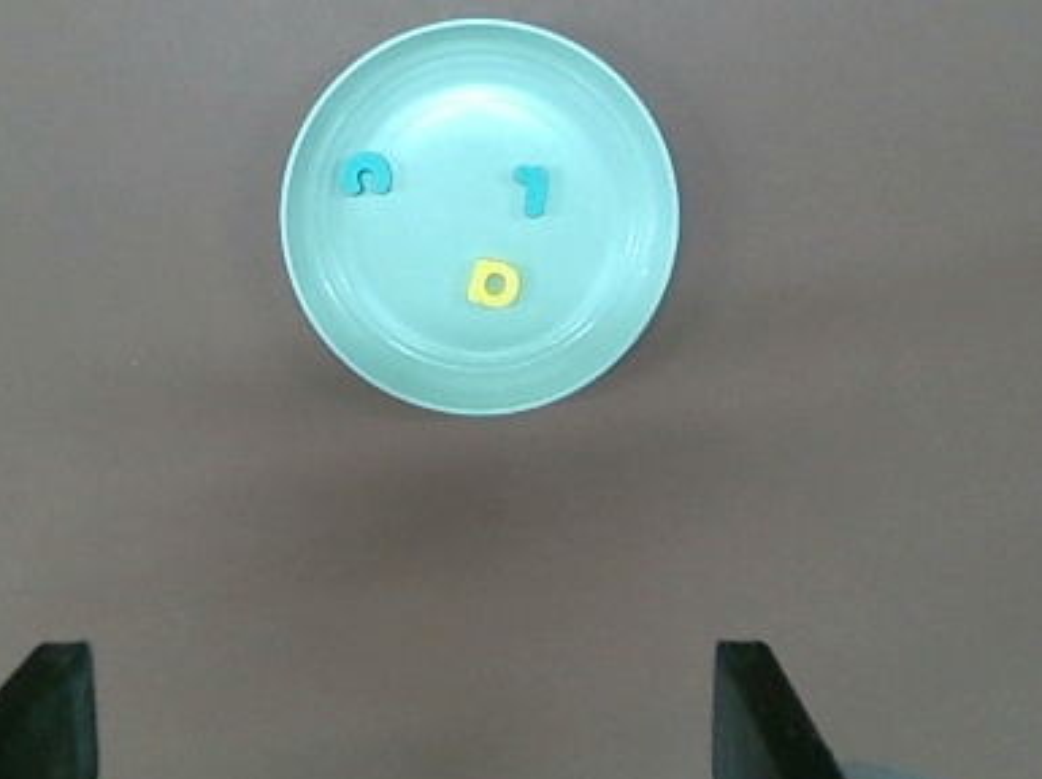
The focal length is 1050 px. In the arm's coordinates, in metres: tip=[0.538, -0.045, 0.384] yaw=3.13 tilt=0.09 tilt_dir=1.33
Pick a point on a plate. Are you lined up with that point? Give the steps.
Plate: pixel (480, 215)
Where the gripper would land: (469, 259)
Offset right in the picture ~ 0.007 m
Offset up in the picture ~ 0.022 m
Picture right, in the arm's axes = (cos(yaw), sin(yaw)) = (cos(3.13), sin(3.13)) = (-1.000, 0.012)
Picture up, in the arm's axes = (-sin(yaw), cos(yaw)) = (-0.012, -1.000)
Move = offset right * picture right + offset up * picture up = 0.007 * (-1.000, 0.012) + 0.022 * (-0.012, -1.000) = (-0.007, -0.022) m
Goal = tip + move = (0.538, -0.045) + (-0.007, -0.022) = (0.531, -0.067) m
Length of the move = sqrt((-0.007)**2 + (-0.022)**2) = 0.023 m
Lined up (within 0.02 m)? 0.023 >= 0.02, so no
